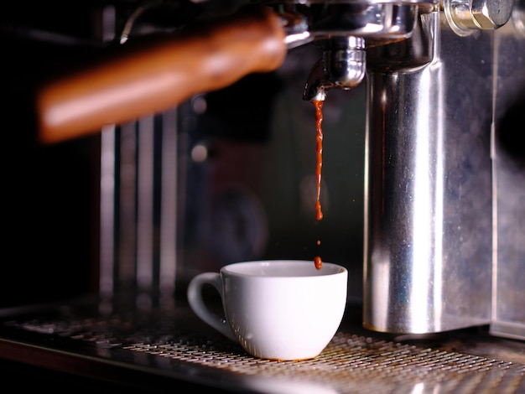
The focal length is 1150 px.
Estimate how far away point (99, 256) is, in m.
0.821
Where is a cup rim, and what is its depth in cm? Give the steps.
Position in the image: (303, 274)
Edges: (220, 267), (346, 269)
Span in pixels = sqrt((346 - 220)^2 + (269 - 267)^2) = 126 px
Real span: about 6.5 cm
Depth = focal length * real span / span in pixels = 1150 * 6.5 / 126 = 59.3 cm
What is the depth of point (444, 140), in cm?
58.9
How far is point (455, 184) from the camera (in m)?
0.595
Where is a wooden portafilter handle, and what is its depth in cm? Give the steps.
Position in the image: (160, 75)
Edges: (38, 120), (283, 29)
Span in pixels = sqrt((283 - 38)^2 + (120 - 29)^2) = 261 px
Real span: about 11.1 cm
Depth = focal length * real span / span in pixels = 1150 * 11.1 / 261 = 48.9 cm
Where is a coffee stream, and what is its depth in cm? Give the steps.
Position in the image: (319, 168)
Edges: (319, 100), (319, 267)
Span in pixels = 267 - 100 = 167 px
Real span: about 8.4 cm
Depth = focal length * real span / span in pixels = 1150 * 8.4 / 167 = 57.8 cm
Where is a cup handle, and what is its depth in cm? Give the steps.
Position in the image: (201, 305)
Edges: (197, 275), (231, 339)
Span in pixels = sqrt((231 - 197)^2 + (339 - 275)^2) = 72 px
Real span: about 3.8 cm
Depth = focal length * real span / span in pixels = 1150 * 3.8 / 72 = 60.7 cm
